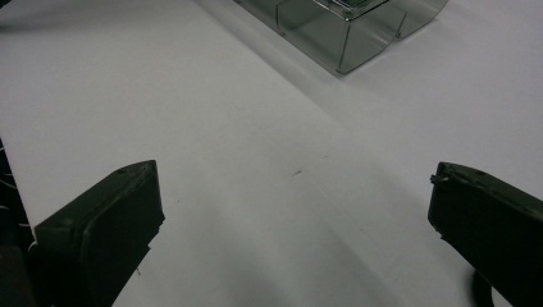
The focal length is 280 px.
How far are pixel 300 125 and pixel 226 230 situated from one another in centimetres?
7.4

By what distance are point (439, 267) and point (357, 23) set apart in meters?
0.13

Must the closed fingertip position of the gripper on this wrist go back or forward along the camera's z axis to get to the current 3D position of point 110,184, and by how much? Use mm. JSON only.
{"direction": "back", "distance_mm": 43}

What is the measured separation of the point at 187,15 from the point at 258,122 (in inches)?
5.01

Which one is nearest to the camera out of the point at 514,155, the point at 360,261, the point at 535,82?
the point at 360,261

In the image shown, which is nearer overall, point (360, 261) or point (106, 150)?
point (360, 261)

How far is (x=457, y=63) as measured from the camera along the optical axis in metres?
0.19

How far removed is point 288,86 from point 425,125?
0.09 m

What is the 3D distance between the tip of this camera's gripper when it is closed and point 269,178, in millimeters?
38

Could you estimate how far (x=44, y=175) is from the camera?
0.15 metres

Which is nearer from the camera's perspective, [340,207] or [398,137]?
[340,207]

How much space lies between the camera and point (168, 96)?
0.594ft

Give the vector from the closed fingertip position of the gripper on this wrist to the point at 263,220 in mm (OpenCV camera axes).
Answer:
(-13, 27, 24)

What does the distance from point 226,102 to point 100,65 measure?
0.10m

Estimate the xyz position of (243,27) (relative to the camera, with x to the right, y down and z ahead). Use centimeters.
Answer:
(-2.1, -9.9, 21.8)

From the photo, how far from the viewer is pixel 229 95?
18.1 centimetres

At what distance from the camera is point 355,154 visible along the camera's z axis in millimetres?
155

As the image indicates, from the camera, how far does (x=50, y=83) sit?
18.9 centimetres

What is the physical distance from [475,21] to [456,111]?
103mm

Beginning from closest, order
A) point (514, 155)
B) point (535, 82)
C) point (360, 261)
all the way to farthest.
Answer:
point (360, 261)
point (514, 155)
point (535, 82)

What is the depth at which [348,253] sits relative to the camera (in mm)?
127

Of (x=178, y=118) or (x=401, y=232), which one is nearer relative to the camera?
(x=401, y=232)

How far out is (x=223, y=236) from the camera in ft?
0.44

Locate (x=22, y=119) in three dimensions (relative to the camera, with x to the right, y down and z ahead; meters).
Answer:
(-0.156, -0.021, 0.173)

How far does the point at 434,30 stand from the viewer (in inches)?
8.35

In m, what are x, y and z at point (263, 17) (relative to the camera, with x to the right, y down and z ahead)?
(-0.006, -0.108, 0.221)

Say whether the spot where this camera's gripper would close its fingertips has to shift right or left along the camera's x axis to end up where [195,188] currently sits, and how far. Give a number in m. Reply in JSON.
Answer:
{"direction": "left", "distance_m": 0.049}
